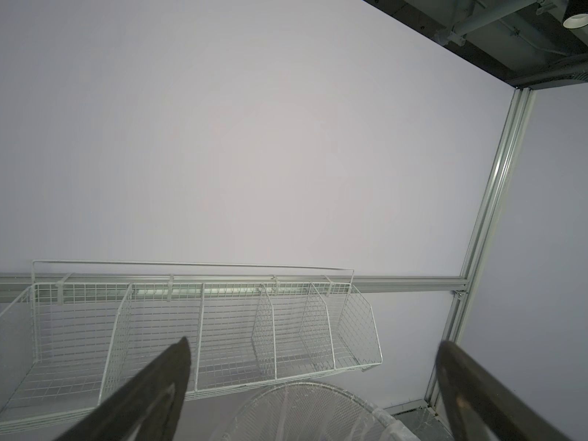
Checking: how far is pixel (x=414, y=194) from my camera right now? Use m.
Answer: 0.615 meters.
Which has the larger distance to the camera, pixel (x=326, y=68) or pixel (x=549, y=229)?
Answer: Pixel (x=549, y=229).
As seen in the photo, which lies farther from the camera: pixel (x=162, y=129) or pixel (x=390, y=387)?
Answer: Pixel (x=390, y=387).
How much distance separates the camera from pixel (x=447, y=64)? Use m.
Answer: 0.565 meters.
depth of pixel (x=308, y=289)
Use m.
Answer: 0.561 meters.
How far is pixel (x=549, y=229) away from pixel (x=414, y=194)? Use m.
Answer: 0.349 meters.
Calculate the distance from pixel (x=447, y=64) to pixel (x=162, y=129). Use m.
Answer: 0.630 meters.
Estimate, in the real 3D scene, the distance from pixel (x=390, y=387) to pixel (x=326, y=68). Use m.
Answer: 0.847 meters.
